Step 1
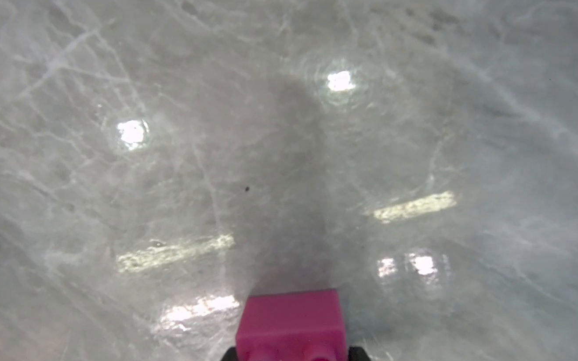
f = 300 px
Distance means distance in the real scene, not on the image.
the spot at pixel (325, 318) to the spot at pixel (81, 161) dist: 3.5 in
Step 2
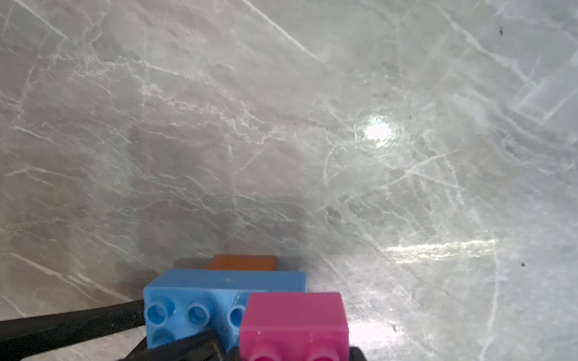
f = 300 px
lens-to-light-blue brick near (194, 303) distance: 4.4 in
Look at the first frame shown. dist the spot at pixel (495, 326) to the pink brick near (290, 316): 2.9 in
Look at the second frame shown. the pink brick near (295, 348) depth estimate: 3.2 in
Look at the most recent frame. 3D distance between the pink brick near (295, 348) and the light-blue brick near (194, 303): 1.9 in
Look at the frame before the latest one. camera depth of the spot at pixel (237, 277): 4.0 in
